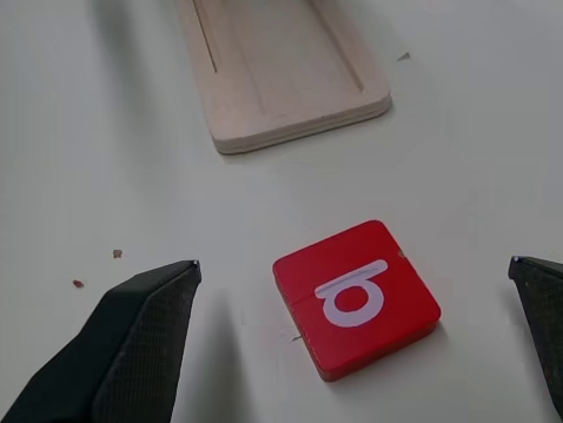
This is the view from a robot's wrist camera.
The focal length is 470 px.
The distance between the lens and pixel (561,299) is 7.8 centimeters.
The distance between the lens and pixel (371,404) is 9.8 centimeters.
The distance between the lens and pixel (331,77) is 15.6 centimeters.
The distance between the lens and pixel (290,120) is 14.5 centimeters.
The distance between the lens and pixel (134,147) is 14.9 centimeters.
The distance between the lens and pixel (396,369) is 10.2 centimeters.
